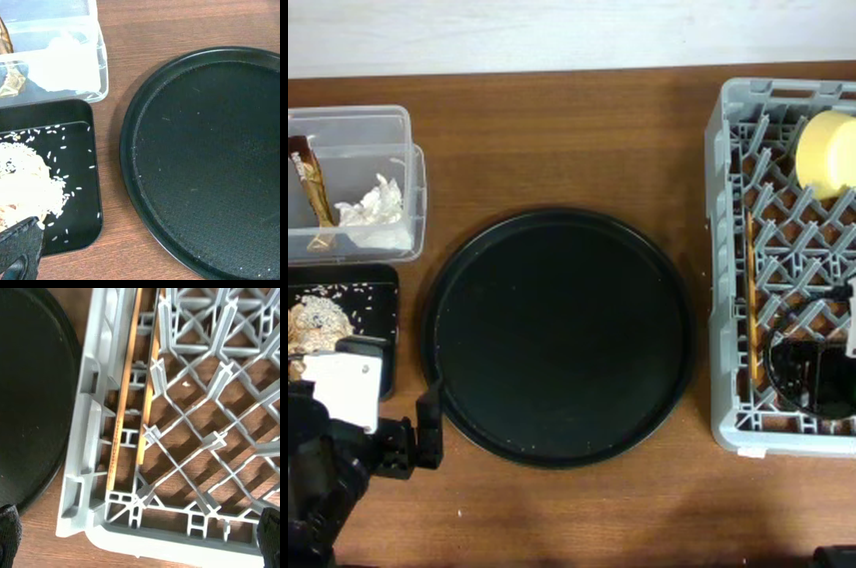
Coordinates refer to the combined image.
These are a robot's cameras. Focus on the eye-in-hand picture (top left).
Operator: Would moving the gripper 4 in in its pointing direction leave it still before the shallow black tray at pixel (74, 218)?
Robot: Yes
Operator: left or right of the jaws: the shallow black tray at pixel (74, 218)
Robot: Left
